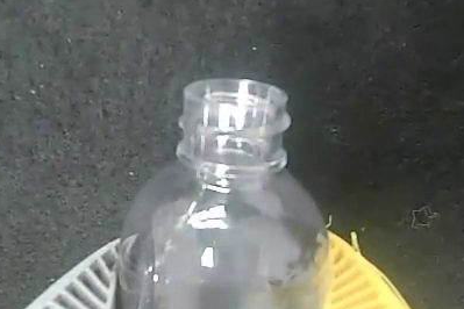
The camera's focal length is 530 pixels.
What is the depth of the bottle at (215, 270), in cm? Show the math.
Real span: about 4.3 cm
Endpoints: (119, 270), (328, 270)
Span in pixels = 328 - 119 = 209 px
Depth = focal length * real span / span in pixels = 530 * 4.3 / 209 = 10.9 cm
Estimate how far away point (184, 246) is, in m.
0.102
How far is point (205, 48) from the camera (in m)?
0.125
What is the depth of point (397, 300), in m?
0.103
